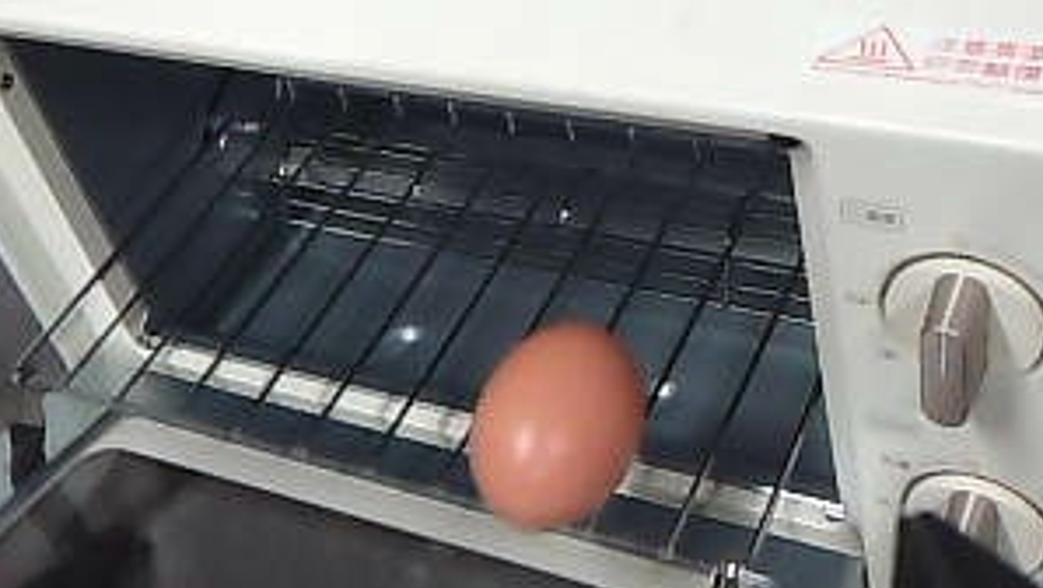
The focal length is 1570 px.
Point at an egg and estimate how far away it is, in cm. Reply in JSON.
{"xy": [558, 404], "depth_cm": 39.3}
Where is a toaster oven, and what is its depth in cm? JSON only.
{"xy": [778, 29], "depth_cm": 35.4}
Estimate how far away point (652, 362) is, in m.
0.553
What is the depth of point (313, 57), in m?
0.390
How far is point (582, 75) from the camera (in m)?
0.358
